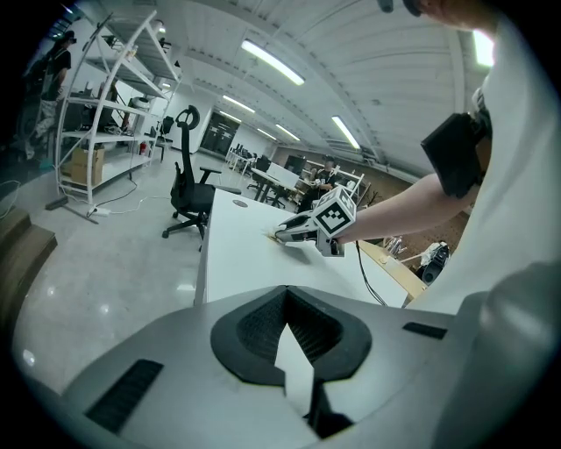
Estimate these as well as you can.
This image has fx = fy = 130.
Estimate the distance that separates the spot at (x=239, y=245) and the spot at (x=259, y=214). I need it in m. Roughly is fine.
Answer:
Approximately 0.22 meters.
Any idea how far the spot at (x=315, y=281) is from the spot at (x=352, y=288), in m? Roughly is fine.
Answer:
About 0.13 meters, straight-line.
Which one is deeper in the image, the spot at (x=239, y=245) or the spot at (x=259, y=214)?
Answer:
The spot at (x=259, y=214), it's more distant.
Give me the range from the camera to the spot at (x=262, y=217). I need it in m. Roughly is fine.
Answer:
Roughly 0.44 meters from the viewpoint.
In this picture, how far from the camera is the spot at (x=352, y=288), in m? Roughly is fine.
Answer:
The camera is 0.31 meters from the spot at (x=352, y=288).
